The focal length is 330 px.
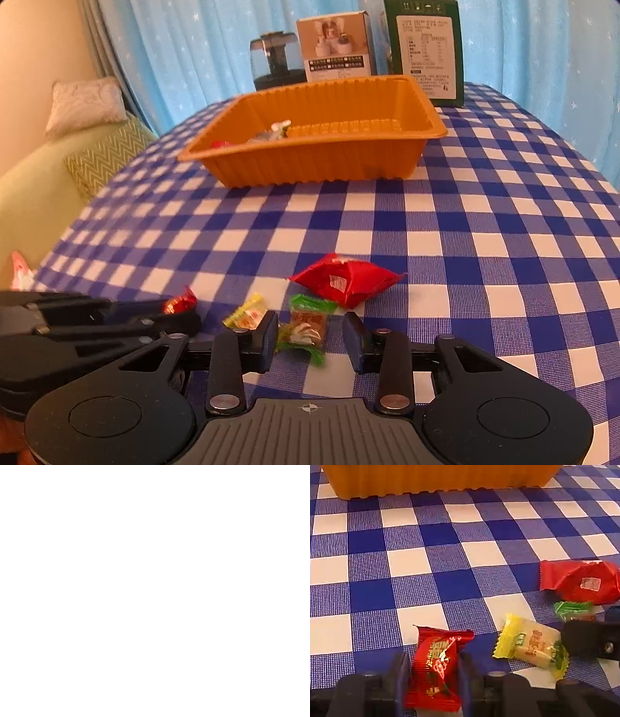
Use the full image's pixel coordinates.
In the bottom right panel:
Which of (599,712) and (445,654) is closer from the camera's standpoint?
(599,712)

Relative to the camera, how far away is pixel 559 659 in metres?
0.182

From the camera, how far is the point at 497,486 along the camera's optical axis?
0.315 metres

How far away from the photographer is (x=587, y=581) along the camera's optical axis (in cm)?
20.8

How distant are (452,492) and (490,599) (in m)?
0.132

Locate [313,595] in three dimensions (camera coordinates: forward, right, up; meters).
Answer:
(0.197, -0.096, -0.004)

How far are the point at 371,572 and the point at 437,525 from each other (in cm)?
7.2

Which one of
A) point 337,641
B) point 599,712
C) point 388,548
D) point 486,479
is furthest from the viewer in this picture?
point 486,479

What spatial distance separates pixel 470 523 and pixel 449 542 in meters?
0.033

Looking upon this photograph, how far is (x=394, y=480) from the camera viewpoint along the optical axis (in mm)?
270

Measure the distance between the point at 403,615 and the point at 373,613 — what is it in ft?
0.058

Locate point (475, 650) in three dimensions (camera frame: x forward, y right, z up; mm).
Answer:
(188, 6, -34)

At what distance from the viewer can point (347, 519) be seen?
255mm

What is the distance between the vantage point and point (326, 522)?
249mm

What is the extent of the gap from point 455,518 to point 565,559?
0.097 m

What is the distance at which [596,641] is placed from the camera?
0.161m

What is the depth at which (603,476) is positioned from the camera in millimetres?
384

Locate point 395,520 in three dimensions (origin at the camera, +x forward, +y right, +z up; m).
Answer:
(0.261, -0.056, 0.056)

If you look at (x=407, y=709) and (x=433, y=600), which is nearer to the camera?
(x=407, y=709)

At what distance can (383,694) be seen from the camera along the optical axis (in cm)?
9.5

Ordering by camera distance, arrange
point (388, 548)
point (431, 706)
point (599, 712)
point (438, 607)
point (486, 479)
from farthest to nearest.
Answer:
point (486, 479)
point (388, 548)
point (438, 607)
point (431, 706)
point (599, 712)

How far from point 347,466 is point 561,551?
18.5cm

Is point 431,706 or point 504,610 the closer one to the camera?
point 431,706
